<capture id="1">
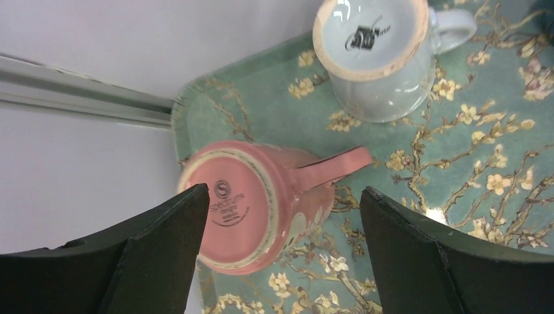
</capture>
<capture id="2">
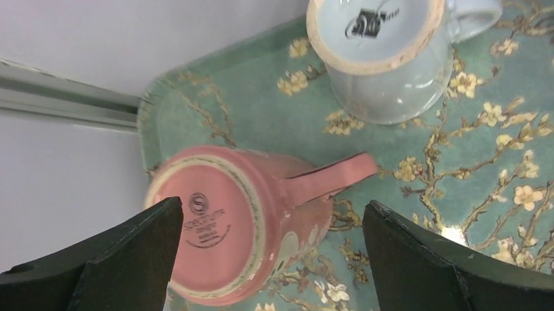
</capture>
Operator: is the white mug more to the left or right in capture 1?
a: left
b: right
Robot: b
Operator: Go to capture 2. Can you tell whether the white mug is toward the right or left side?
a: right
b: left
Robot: a
